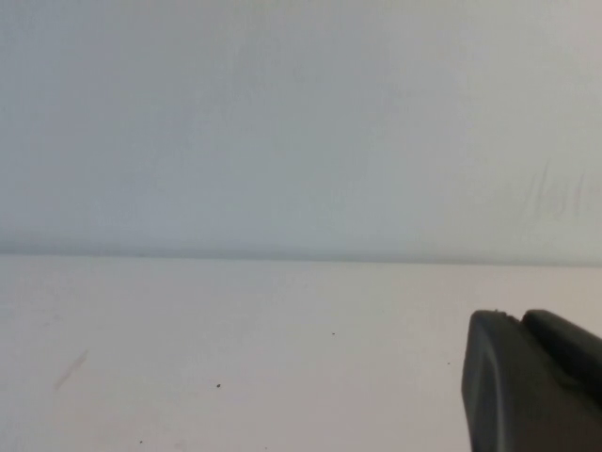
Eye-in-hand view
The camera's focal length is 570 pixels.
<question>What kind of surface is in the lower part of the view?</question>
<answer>It is a plain, pale, flat surface with a few small dark specks and faint marks.</answer>
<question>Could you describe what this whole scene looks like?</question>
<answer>The view is mostly empty, with a pale bluish-grey area above and a flat, off-white surface below, meeting along a nearly straight horizontal line. A dark, rounded shape, probably part of the gripper, pokes in at the lower right corner. A few small specks and faint scuffs are the only other details.</answer>
<question>the point at (58,118) further than 170cm from cam
Reply YES or NO.</question>
<answer>NO</answer>
<question>Camera distance of the point at (189,41)?</question>
<answer>64.9cm</answer>
<question>How far does the pale wall seen at (302,121) lie from the point of view of this shot?</question>
<answer>69.4cm</answer>
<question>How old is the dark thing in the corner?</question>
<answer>I can't tell from the photo.</answer>
